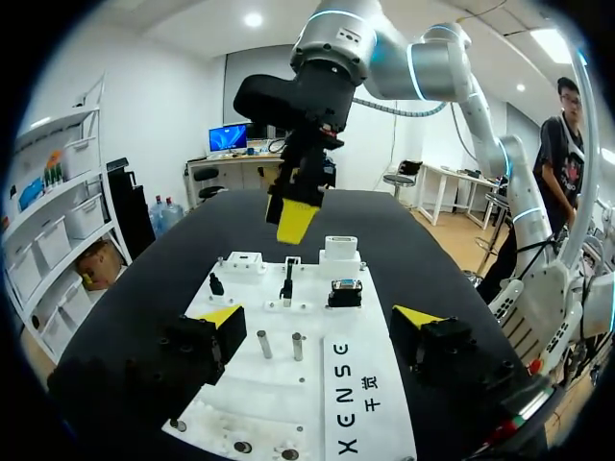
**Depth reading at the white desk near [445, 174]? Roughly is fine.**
198 cm

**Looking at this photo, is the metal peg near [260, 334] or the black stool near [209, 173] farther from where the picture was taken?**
the black stool

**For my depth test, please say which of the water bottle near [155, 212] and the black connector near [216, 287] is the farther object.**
the water bottle

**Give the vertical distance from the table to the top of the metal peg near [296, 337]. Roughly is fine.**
5 cm

